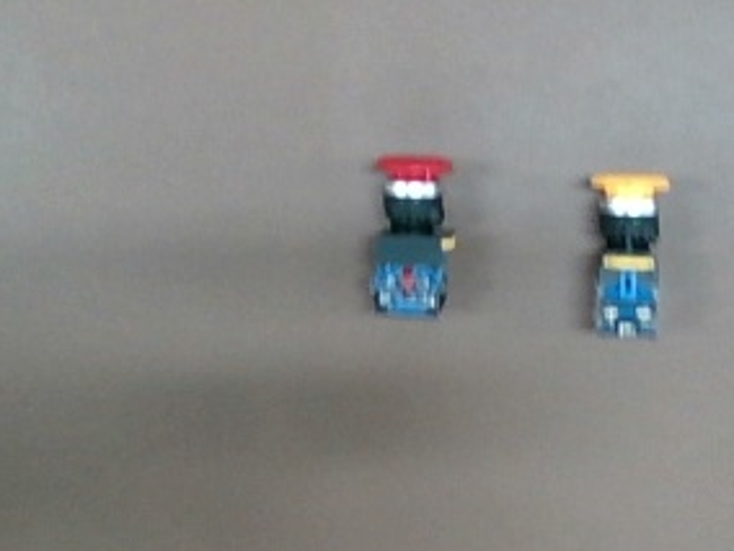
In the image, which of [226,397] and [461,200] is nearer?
[461,200]

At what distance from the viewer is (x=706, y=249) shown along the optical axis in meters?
0.49

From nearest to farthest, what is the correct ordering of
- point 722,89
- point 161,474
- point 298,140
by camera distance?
1. point 722,89
2. point 298,140
3. point 161,474

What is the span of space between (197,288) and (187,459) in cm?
9.1

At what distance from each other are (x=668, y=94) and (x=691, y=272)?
0.09 metres

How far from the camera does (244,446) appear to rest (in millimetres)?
546

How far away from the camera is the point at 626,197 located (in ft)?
1.53

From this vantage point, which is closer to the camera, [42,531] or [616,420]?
[616,420]

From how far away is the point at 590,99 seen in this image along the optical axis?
0.49 metres

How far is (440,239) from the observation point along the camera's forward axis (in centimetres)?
49.5

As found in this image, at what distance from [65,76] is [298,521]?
0.26 metres

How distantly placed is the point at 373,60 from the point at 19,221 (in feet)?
0.68

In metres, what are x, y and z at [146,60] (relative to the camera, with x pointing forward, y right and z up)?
(0.532, -0.113, 0.112)

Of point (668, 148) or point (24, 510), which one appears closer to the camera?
point (668, 148)

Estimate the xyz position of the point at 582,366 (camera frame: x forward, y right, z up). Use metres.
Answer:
(0.509, 0.111, -0.046)

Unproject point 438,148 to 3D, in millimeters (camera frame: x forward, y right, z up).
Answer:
(509, 37, 65)

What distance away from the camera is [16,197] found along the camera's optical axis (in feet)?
1.81

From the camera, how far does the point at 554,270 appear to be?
506mm

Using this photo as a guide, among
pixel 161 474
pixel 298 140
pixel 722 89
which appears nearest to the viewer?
pixel 722 89

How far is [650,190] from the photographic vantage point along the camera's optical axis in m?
0.47

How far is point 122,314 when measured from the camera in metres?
0.55

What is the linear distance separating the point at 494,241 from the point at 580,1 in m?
0.13

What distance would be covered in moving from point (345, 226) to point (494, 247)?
7.8 centimetres
